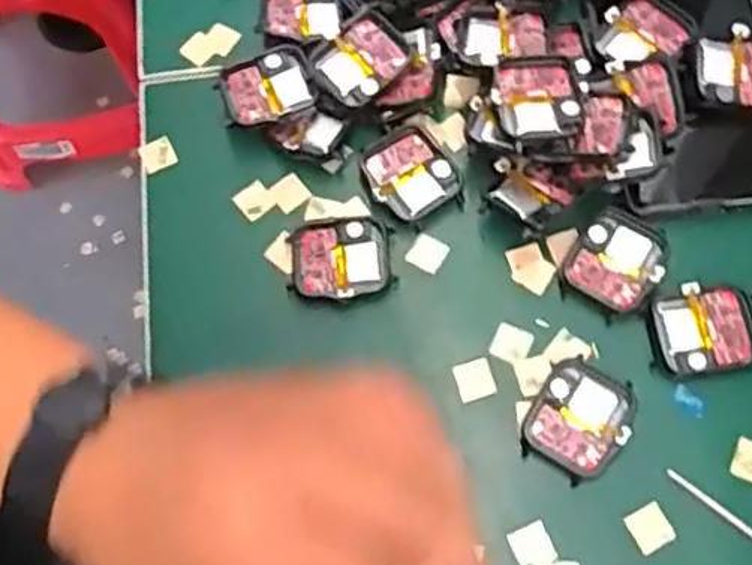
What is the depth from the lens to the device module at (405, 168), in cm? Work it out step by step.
Edges: (388, 133), (430, 215)
Actual size across the view ~ 4.3 cm
Size in pixels = sqrt((430 - 388)**2 + (215 - 133)**2) = 92 px
Focal length ~ 860 px
Distance = focal length * actual size / size in pixels = 860 * 4.3 / 92 = 40.2 cm
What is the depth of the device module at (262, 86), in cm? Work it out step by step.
Edges: (224, 105), (308, 72)
Actual size across the view ~ 4.3 cm
Size in pixels = sqrt((308 - 224)**2 + (105 - 72)**2) = 90 px
Distance = focal length * actual size / size in pixels = 860 * 4.3 / 90 = 41.1 cm
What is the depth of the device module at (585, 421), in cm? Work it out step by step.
Edges: (609, 375), (552, 464)
Actual size across the view ~ 4.4 cm
Size in pixels = sqrt((609 - 552)**2 + (464 - 375)**2) = 106 px
Distance = focal length * actual size / size in pixels = 860 * 4.4 / 106 = 35.7 cm
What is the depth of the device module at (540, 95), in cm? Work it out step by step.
Edges: (489, 100), (581, 100)
Actual size across the view ~ 4.0 cm
Size in pixels = 581 - 489 = 92 px
Distance = focal length * actual size / size in pixels = 860 * 4.0 / 92 = 37.4 cm
